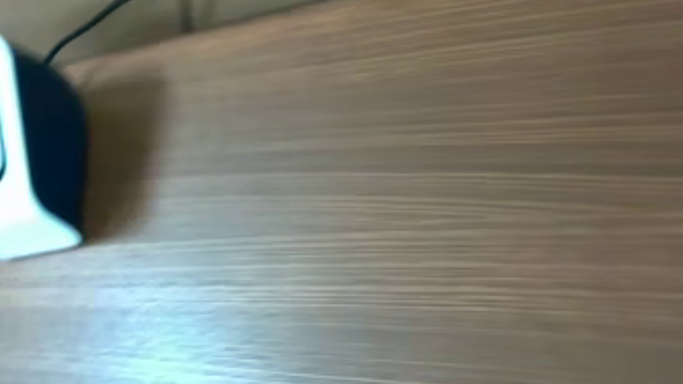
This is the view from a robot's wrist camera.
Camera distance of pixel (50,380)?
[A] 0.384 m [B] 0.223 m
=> A
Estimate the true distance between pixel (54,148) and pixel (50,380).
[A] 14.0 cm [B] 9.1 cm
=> A
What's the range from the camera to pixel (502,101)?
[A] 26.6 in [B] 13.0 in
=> B
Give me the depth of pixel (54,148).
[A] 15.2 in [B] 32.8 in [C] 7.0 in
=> A
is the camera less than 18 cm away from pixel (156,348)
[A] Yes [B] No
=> B
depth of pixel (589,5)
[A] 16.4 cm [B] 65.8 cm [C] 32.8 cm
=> C
